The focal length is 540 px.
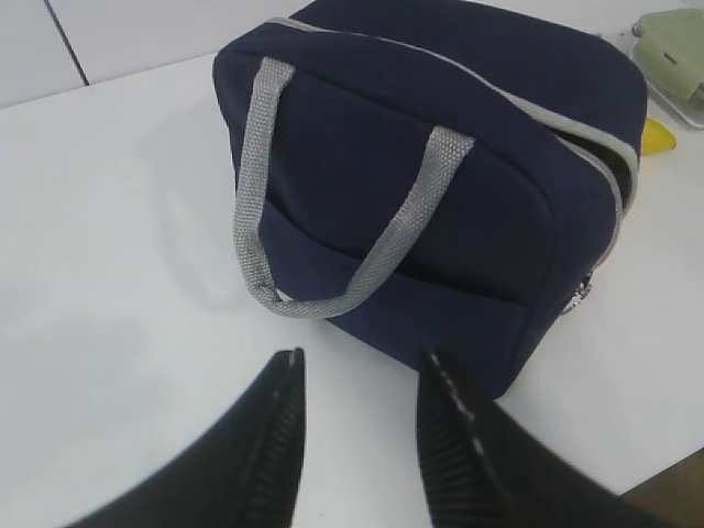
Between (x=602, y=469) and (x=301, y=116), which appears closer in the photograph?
(x=301, y=116)

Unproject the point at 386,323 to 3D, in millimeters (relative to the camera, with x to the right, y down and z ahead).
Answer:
(22, 48, 337)

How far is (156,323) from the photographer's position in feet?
1.287

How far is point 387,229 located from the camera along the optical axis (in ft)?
0.830

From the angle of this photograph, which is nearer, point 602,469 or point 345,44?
point 345,44

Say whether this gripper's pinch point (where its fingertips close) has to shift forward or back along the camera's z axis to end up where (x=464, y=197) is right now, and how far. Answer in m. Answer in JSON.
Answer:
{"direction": "forward", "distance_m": 0.107}

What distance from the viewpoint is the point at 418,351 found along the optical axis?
0.345 m

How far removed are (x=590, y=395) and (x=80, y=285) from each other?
1.227 ft

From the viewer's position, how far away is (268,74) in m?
0.240

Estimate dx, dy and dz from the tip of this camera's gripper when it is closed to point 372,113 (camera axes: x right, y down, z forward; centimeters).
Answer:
(0.6, -9.1, 10.6)

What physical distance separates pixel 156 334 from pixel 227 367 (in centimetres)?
5.8

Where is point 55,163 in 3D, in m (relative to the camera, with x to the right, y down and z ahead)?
(-0.261, -0.073, 0.482)

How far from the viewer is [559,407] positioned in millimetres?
364

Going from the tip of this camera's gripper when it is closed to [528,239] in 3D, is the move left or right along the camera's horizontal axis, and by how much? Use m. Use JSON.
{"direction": "right", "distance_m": 0.072}

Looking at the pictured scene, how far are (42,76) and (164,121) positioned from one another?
0.122 meters

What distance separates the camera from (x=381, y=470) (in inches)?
13.29

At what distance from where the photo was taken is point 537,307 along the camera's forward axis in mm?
274

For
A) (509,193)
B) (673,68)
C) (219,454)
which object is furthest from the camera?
(673,68)

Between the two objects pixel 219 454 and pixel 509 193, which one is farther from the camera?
pixel 509 193

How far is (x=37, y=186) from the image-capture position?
0.465 metres

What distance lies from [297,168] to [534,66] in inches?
5.07

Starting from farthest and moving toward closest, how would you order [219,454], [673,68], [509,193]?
[673,68], [509,193], [219,454]

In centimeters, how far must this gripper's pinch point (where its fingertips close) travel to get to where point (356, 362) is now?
26.3

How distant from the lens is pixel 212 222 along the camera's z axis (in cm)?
44.7

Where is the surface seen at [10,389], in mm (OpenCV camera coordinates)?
(-226, 95, 362)

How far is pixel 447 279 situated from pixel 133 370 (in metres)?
0.229

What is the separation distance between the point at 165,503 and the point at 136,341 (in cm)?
34.5
